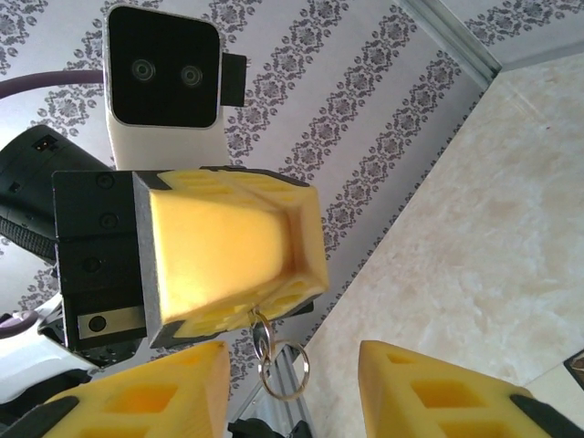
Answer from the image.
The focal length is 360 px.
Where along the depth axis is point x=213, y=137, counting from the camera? 156 mm
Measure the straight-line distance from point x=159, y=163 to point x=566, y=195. 464 mm
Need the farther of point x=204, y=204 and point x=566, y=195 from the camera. point x=566, y=195
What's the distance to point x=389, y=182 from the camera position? 767 mm
